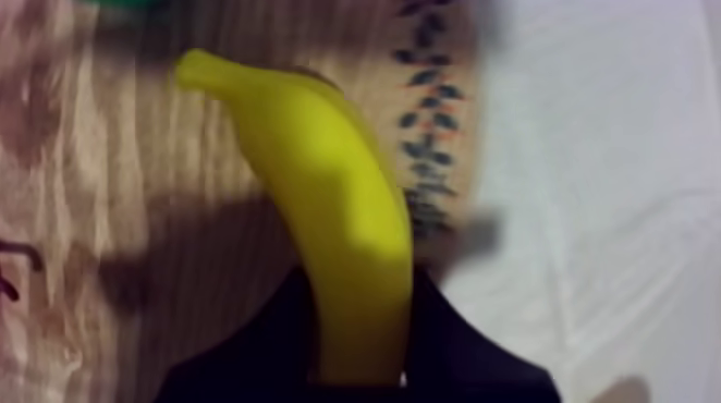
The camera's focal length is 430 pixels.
Which is nearest the camera out of the banana near (322, 170) and the spot at (484, 66)? The banana near (322, 170)
what is distance of the spot at (595, 120) to the camera
Round it. 18 cm
Which is at less depth: the spot at (642, 123) or the spot at (693, 327)? The spot at (642, 123)
Tell me the distance from the viewpoint to the spot at (559, 383). Round it. 22 cm
the depth at the spot at (687, 117)? Round it. 21 cm
